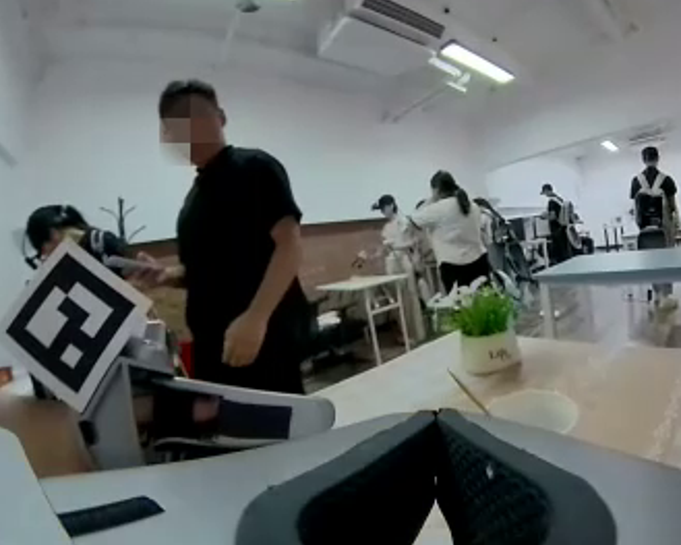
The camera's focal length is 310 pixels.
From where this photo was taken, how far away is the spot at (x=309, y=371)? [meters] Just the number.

2.82

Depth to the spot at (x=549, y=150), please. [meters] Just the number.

3.30

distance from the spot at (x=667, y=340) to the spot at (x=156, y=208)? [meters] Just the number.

4.07

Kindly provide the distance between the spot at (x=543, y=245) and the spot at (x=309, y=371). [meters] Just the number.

3.68

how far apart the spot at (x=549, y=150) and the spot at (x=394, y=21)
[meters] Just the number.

2.79

